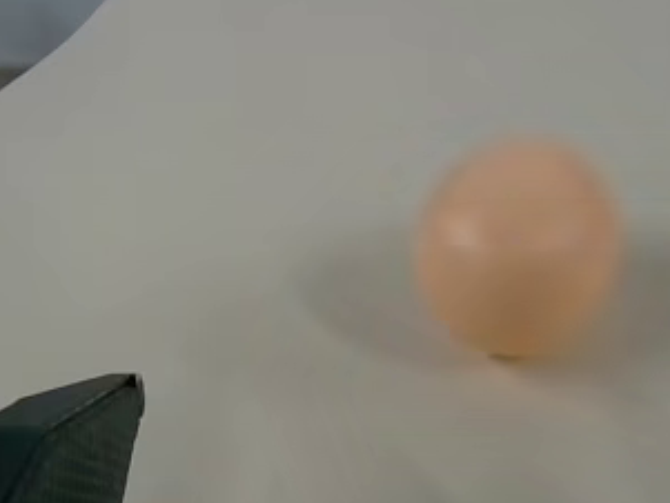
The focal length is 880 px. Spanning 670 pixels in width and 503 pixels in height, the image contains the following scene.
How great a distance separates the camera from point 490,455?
0.148 meters

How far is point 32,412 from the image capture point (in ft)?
0.272

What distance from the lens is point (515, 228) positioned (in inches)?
6.65

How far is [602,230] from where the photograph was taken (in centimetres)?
16.7

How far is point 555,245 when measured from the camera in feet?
0.543

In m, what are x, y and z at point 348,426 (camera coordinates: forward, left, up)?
(0.160, -0.002, -0.032)

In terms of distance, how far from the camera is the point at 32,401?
88 mm

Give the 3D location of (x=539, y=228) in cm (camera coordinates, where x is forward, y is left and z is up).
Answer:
(16.8, -3.9, 0.4)

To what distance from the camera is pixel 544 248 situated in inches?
6.53

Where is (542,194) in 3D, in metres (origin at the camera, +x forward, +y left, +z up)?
(0.172, -0.040, 0.011)

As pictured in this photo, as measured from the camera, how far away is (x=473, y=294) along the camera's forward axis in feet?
0.559

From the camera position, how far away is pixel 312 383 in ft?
0.559
